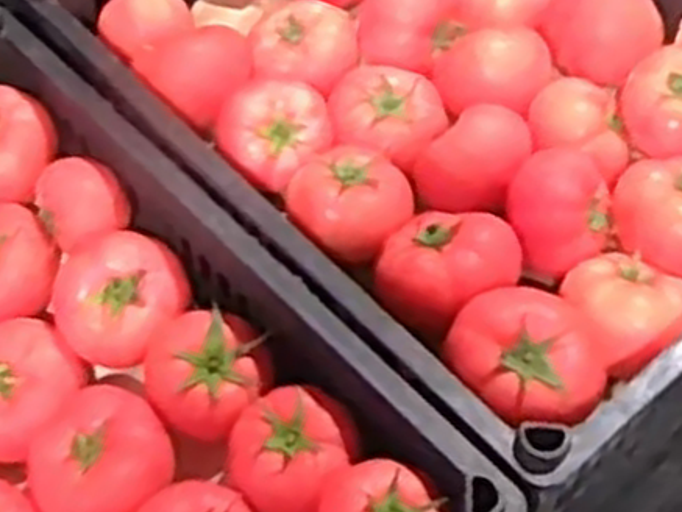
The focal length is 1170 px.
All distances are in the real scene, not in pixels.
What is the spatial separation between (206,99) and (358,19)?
5.79 inches

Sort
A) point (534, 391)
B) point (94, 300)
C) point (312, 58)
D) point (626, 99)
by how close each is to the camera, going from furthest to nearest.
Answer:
point (312, 58) > point (626, 99) > point (94, 300) > point (534, 391)

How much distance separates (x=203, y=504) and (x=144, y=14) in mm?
436

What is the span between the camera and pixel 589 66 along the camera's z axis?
2.842 feet

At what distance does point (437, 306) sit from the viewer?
72.2 centimetres

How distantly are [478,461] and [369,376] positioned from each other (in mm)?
76

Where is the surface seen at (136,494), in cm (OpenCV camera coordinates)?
(-11.9, 13.8, 68.1)

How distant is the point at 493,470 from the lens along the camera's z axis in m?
0.602

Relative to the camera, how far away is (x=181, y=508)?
65.4cm

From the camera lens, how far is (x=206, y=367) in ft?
2.314

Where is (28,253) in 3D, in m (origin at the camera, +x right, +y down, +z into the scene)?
(-0.215, -0.002, 0.798)

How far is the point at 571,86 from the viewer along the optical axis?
0.831 m

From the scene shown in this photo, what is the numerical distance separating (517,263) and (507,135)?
0.338ft

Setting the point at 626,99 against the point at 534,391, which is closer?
the point at 534,391

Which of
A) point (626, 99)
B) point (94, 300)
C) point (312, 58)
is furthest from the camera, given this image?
point (312, 58)

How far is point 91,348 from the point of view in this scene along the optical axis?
2.422 feet

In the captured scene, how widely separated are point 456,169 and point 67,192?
0.270 m

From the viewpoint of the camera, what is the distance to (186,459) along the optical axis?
0.717 meters

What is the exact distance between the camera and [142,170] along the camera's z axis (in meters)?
0.803

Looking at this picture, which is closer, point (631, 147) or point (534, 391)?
point (534, 391)

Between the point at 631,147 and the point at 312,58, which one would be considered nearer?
the point at 631,147

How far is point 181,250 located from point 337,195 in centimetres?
11.0

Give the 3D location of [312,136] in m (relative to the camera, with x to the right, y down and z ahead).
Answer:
(-0.020, -0.085, 0.831)
